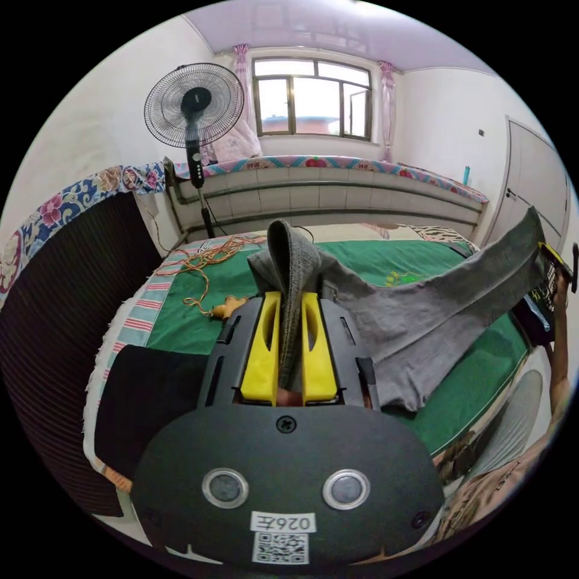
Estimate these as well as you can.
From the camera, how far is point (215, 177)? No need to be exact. I'd estimate 940 millimeters.
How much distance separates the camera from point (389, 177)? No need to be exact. 1063 millimeters from the camera.
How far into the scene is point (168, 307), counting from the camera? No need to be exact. That's 468 millimeters.
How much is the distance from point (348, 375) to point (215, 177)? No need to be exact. ~1339 millimeters
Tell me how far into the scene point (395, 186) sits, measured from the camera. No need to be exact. I'd say 1116 millimeters.
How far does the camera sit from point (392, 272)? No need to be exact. It's roughly 558 millimeters from the lens.
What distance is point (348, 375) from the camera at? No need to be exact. Approximately 68 millimeters.
